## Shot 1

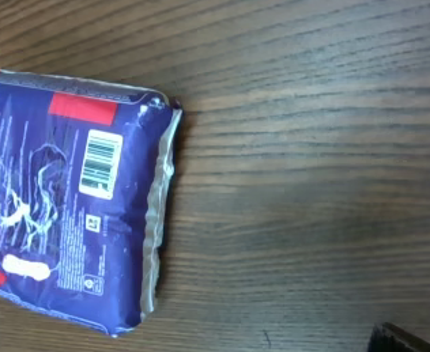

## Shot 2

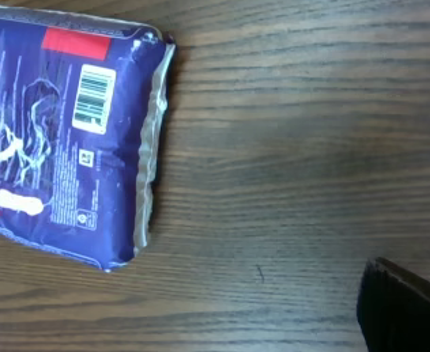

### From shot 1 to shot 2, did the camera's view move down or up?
down

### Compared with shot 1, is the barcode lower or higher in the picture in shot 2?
higher

